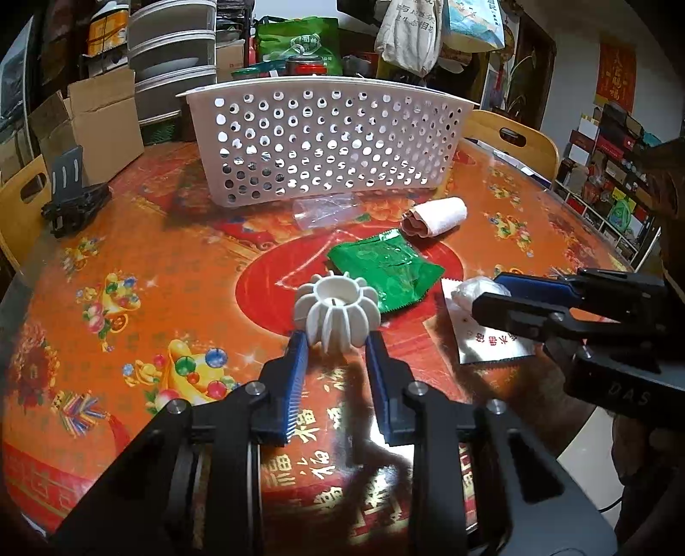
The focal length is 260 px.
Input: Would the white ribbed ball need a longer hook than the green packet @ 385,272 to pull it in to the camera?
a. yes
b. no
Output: b
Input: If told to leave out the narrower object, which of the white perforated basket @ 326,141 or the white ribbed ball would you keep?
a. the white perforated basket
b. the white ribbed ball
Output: a
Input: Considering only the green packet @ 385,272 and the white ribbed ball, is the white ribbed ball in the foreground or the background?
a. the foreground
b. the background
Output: a
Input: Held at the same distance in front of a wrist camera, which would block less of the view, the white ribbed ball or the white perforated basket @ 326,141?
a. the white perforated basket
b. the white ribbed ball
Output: b
